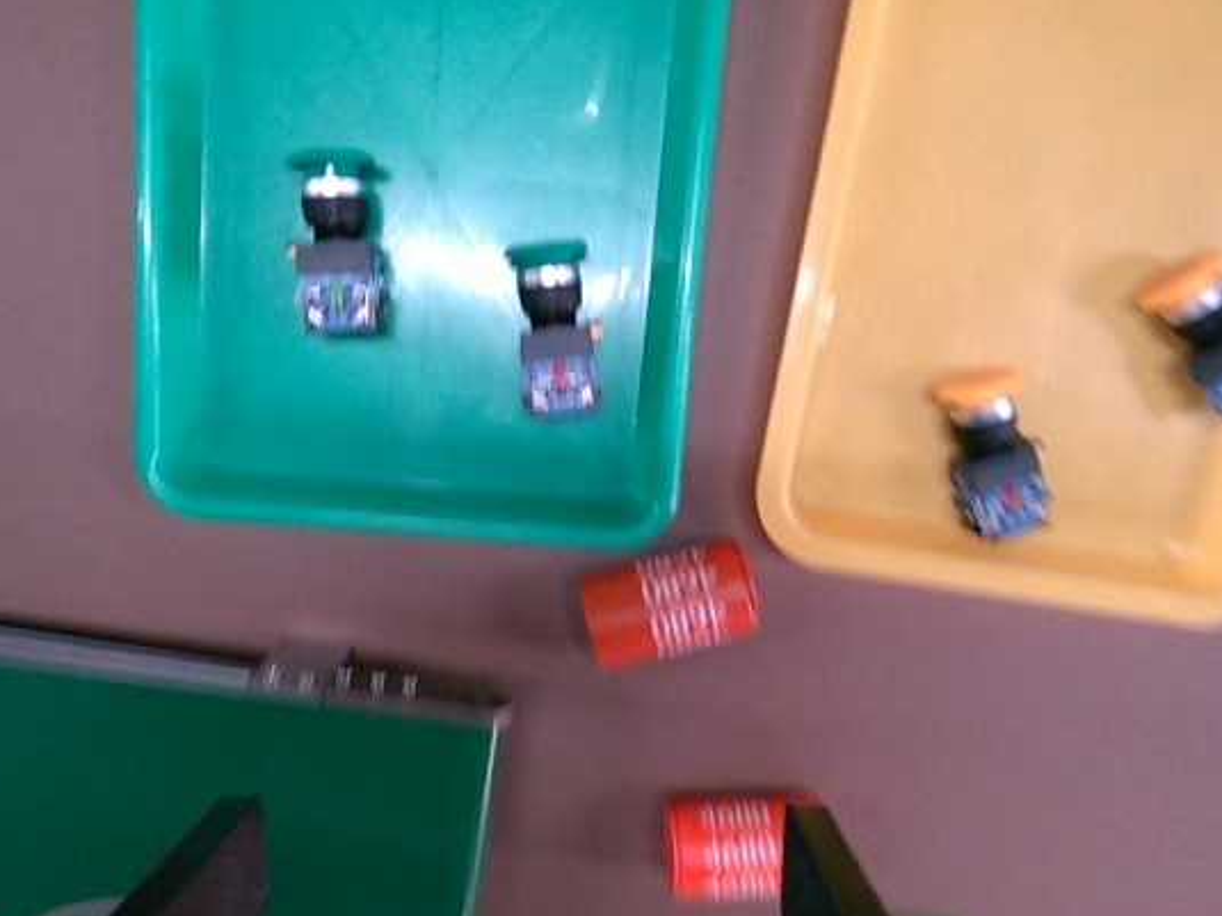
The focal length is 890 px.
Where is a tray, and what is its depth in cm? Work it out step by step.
Pixel: (531, 99)
Edges: (139, 247), (703, 250)
Size in pixels = sqrt((703 - 139)**2 + (250 - 247)**2) = 564 px
True size ~ 25.0 cm
Distance from the camera = focal length * true size / size in pixels = 890 * 25.0 / 564 = 39.5 cm
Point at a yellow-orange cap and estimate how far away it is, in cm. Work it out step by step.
Pixel: (967, 391)
Edges: (940, 401), (1020, 373)
Size in pixels = sqrt((1020 - 940)**2 + (401 - 373)**2) = 85 px
True size ~ 4.2 cm
Distance from the camera = focal length * true size / size in pixels = 890 * 4.2 / 85 = 44.0 cm
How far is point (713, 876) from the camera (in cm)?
43.3
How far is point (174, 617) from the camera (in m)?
0.442
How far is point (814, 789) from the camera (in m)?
0.470
